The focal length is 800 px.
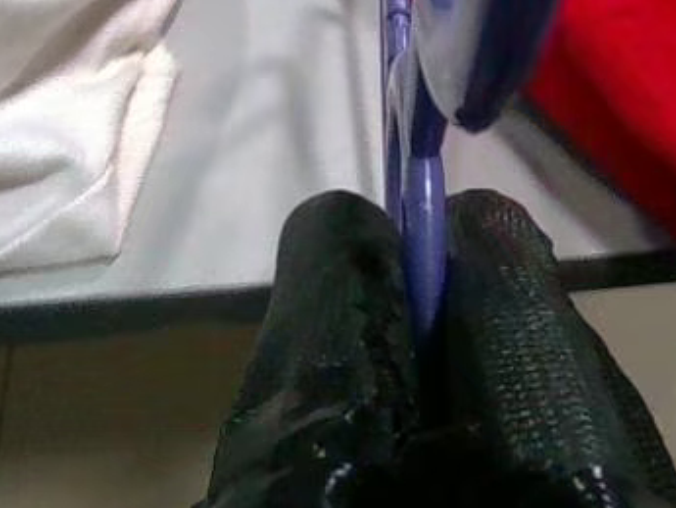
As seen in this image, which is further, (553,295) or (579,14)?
(579,14)

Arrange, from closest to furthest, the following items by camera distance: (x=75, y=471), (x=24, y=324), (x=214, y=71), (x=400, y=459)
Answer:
(x=400, y=459)
(x=24, y=324)
(x=214, y=71)
(x=75, y=471)

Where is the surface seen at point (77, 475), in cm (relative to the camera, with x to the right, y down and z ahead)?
(-28.6, 24.1, 89.5)

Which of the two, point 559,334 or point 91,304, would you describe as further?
point 91,304

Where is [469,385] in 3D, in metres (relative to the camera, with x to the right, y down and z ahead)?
(0.011, 0.011, 0.065)

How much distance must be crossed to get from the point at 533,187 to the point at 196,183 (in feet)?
0.312

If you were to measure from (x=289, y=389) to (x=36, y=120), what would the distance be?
15.4cm

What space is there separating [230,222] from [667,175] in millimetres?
113

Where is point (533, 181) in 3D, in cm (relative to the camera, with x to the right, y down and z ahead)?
(5.7, -2.1, 22.6)

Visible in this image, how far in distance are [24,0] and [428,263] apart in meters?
0.148

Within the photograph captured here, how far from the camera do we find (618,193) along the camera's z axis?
225 mm

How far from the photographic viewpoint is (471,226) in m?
0.080

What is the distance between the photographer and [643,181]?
211mm

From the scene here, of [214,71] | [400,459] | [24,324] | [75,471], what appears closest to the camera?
[400,459]

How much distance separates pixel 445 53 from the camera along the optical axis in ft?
0.194

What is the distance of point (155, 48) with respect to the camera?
0.245 m

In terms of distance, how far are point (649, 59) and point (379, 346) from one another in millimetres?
164

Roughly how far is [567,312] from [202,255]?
0.138 meters

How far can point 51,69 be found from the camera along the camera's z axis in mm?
208

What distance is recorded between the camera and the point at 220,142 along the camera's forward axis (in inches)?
8.78

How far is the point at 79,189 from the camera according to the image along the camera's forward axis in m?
0.194

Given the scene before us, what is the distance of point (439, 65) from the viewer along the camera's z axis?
0.197ft
